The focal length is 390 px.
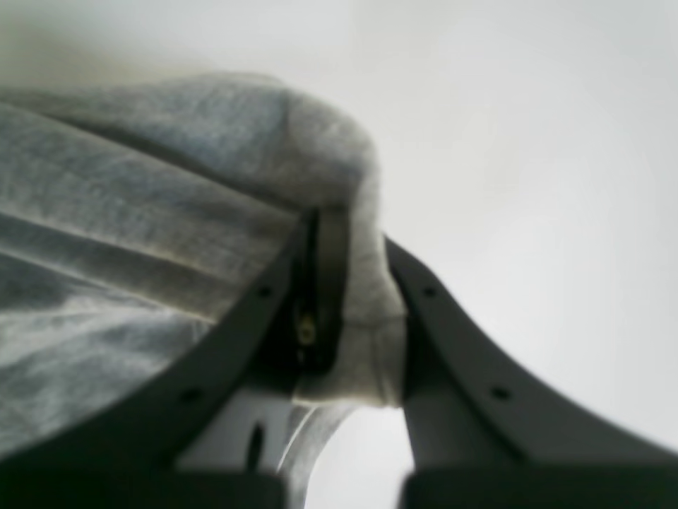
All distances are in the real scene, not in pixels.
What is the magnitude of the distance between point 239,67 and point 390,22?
0.09m

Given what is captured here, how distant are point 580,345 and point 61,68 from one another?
1.109ft

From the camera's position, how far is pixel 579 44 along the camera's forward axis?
0.790 feet

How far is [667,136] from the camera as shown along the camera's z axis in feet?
0.83

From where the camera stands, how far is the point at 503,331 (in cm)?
24.0

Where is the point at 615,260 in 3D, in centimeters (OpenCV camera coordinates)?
(18.4, 0.4, 25.1)

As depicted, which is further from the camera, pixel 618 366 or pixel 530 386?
pixel 618 366

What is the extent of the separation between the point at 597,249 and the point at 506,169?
8.3 cm

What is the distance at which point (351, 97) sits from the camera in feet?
0.73

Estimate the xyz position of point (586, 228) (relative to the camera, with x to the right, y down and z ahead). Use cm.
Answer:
(16.1, -1.7, 24.7)

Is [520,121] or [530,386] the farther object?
[520,121]

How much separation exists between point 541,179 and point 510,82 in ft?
0.21

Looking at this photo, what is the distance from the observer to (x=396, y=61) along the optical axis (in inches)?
8.85

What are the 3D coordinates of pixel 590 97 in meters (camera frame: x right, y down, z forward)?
(0.162, -0.101, 0.244)

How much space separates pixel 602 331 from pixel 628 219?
7.6cm

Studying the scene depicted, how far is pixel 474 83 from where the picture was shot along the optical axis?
233 mm

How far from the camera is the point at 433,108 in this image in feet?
0.75

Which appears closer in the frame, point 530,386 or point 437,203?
point 530,386

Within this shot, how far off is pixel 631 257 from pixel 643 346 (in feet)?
0.20

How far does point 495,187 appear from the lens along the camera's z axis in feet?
0.78

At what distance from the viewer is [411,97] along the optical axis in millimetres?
227
